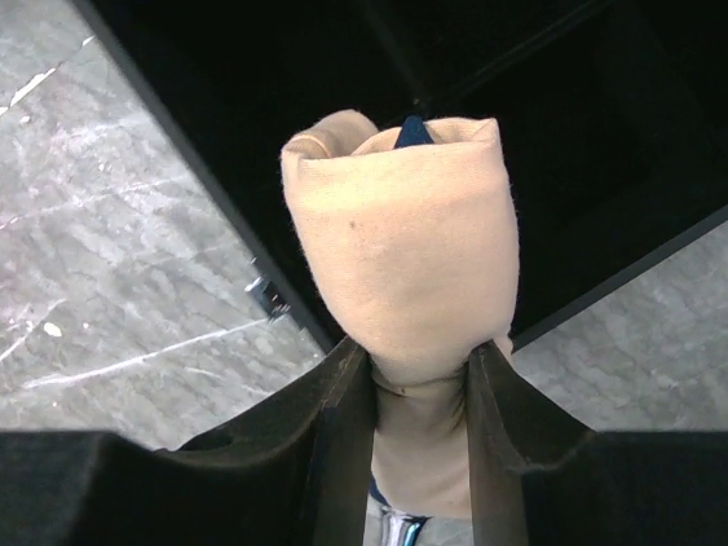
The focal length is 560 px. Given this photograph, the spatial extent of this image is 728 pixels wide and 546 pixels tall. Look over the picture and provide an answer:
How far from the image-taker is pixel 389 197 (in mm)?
103

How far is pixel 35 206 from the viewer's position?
0.905 feet

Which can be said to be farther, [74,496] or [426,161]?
[426,161]

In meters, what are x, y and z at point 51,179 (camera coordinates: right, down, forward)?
(-0.139, -0.042, 0.273)

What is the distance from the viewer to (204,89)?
22.9cm

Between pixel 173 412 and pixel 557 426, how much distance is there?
25.3 cm

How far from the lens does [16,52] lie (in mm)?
262

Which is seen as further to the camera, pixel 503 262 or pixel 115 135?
pixel 115 135

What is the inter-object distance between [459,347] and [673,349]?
212mm

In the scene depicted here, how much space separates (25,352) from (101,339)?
36 mm

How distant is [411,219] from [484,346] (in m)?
0.034

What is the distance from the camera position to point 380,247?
4.22 inches

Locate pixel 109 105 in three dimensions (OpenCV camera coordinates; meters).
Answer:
(-0.111, -0.074, 0.264)

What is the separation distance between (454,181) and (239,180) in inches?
5.68

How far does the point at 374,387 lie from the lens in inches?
5.01

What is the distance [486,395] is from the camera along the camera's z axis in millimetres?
92

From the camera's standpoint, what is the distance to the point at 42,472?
0.035 meters

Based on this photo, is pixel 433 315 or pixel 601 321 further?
pixel 601 321

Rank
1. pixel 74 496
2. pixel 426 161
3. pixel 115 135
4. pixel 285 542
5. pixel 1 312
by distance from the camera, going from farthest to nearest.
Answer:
pixel 1 312
pixel 115 135
pixel 426 161
pixel 285 542
pixel 74 496

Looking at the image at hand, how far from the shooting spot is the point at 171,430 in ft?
0.975

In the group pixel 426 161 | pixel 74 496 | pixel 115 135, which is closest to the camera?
pixel 74 496

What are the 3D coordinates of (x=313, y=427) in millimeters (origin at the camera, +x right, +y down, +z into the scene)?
(-7, 22, 82)

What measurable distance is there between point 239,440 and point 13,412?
0.899ft
